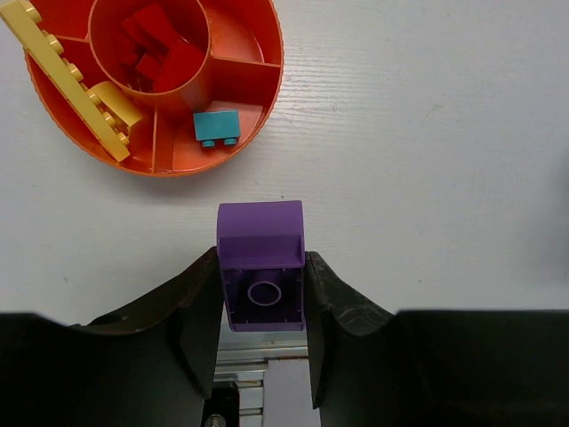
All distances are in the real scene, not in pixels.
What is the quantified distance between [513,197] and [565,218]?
0.228 ft

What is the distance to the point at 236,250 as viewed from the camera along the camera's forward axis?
0.131 metres

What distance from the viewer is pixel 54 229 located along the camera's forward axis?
0.299 m

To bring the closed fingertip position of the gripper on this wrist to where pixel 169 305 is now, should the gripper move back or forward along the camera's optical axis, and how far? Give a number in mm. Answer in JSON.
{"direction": "back", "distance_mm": 64}

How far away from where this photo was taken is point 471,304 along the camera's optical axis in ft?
1.201

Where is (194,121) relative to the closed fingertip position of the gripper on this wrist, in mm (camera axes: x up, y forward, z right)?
(84, 96, -54)

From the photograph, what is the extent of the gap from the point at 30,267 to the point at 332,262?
27.1 cm

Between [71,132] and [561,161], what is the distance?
0.446 meters

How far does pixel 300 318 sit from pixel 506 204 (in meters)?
0.313

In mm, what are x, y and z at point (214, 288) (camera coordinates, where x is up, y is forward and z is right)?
(-24, 119, -21)

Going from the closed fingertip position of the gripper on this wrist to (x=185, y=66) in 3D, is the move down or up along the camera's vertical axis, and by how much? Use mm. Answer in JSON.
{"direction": "up", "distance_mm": 105}

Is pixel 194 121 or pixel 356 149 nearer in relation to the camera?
pixel 194 121

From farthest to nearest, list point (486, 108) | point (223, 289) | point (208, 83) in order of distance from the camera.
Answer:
1. point (486, 108)
2. point (208, 83)
3. point (223, 289)

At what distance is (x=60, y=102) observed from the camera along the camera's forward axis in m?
0.209

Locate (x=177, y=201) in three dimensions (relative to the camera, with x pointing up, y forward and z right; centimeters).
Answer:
(1.4, 31.0, -8.9)

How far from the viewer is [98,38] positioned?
7.22 inches

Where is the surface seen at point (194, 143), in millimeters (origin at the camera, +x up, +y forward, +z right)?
(58, 278, -67)

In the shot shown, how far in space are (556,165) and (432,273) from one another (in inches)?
6.84

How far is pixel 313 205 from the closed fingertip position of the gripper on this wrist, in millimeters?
185

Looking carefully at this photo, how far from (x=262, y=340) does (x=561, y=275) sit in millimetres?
332

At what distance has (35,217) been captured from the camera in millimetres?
295

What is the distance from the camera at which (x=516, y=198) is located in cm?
35.8

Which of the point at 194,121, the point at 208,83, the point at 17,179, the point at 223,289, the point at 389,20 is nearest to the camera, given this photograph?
the point at 223,289

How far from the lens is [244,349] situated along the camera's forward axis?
0.337 meters

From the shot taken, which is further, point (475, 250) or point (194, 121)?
point (475, 250)

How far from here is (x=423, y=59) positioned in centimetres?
32.6

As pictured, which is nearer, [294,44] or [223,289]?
[223,289]
